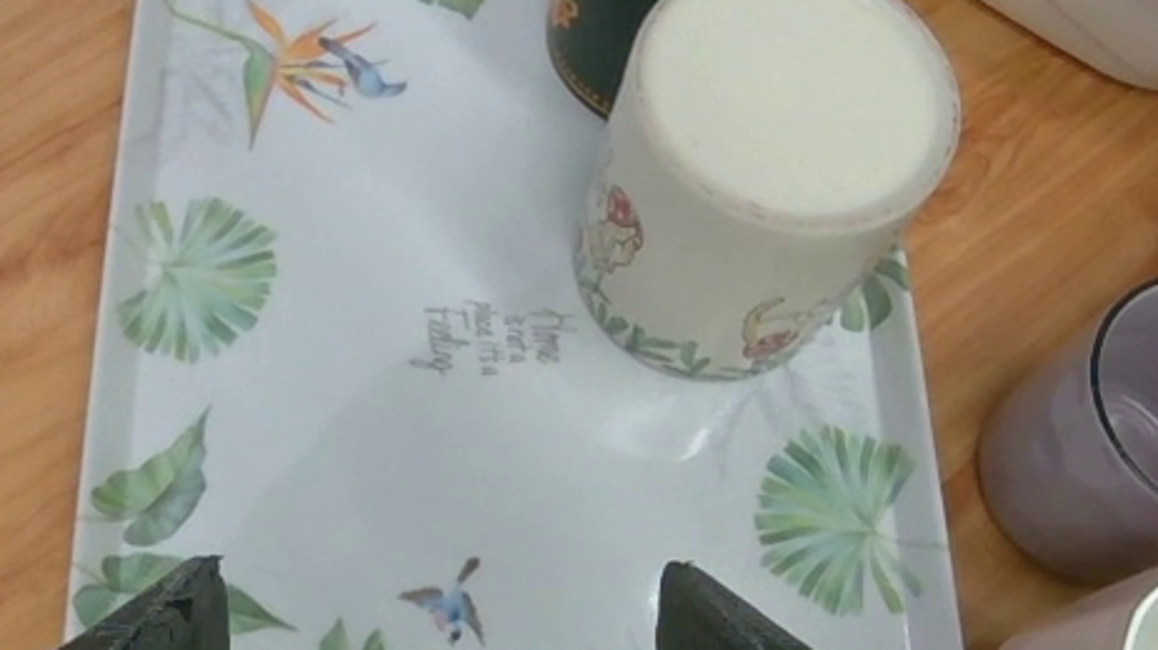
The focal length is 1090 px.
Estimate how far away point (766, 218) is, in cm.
31.4
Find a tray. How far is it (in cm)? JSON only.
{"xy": [381, 428], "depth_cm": 40.5}
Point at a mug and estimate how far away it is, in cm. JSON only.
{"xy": [786, 116], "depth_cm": 32.2}
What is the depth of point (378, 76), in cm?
45.5
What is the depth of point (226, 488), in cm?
39.7
